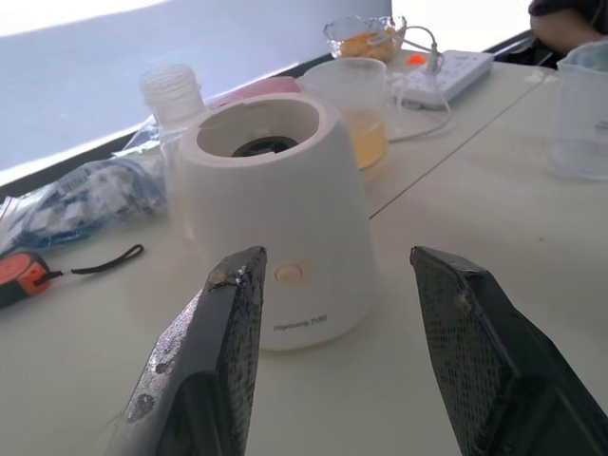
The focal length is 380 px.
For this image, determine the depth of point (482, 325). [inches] 2.5 in
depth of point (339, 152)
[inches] 8.4 in
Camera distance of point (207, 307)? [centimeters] 6.8 cm
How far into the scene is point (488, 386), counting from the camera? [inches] 2.5 in
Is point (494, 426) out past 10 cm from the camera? nope
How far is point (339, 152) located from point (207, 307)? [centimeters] 16.1 cm
